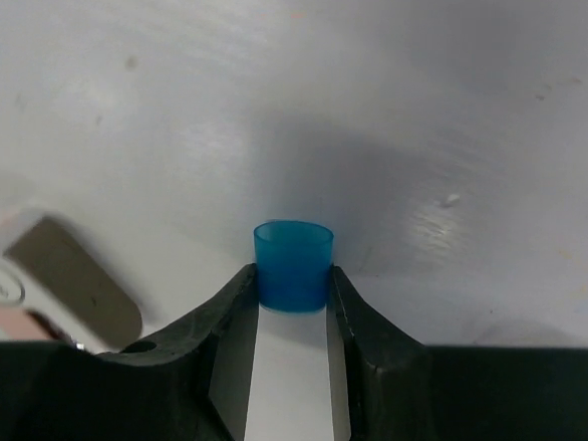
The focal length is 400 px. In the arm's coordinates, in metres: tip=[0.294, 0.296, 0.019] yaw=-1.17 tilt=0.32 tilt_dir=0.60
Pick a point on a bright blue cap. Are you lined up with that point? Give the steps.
Bright blue cap: pixel (293, 249)
Going straight down, the gripper lands at: (292, 274)
Gap right in the image ≈ 0.002 m
Gap up in the image ≈ 0.018 m
Image right, in the arm's axes = (cos(yaw), sin(yaw)) = (cos(-1.17), sin(-1.17)) = (0.390, -0.921)
Image up, in the arm's axes = (-sin(yaw), cos(yaw)) = (0.921, 0.390)
Move = gap right × image right + gap up × image up = 0.002 × (0.390, -0.921) + 0.018 × (0.921, 0.390) = (0.017, 0.005) m
New position = tip + move = (0.294, 0.296) + (0.017, 0.005) = (0.311, 0.301) m
Distance to move = √(0.017² + 0.005²) = 0.018 m
Lined up (within 0.02 m)? 0.018 < 0.02, so yes
